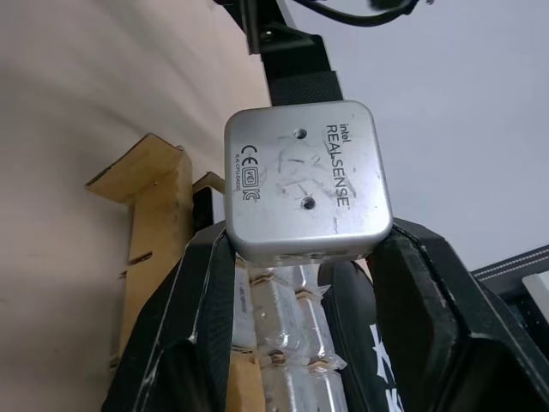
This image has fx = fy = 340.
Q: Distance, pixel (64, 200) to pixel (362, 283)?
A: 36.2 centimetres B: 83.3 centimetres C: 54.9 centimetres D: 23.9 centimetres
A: A
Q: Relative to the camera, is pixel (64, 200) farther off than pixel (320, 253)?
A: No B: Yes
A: B
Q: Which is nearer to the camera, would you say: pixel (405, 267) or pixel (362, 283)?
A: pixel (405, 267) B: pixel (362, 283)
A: A
